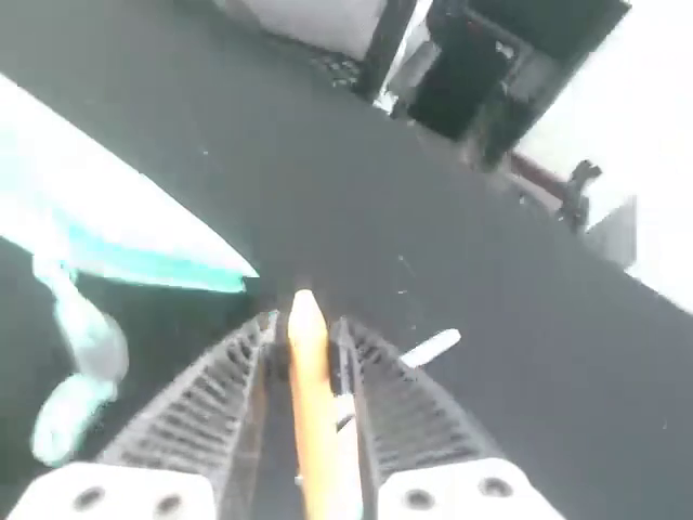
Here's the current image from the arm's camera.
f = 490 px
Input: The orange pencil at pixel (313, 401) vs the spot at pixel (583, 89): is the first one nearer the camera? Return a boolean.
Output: True
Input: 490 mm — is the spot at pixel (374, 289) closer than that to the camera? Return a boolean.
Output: True
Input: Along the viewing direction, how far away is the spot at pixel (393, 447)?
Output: The spot at pixel (393, 447) sits about 86 mm away.
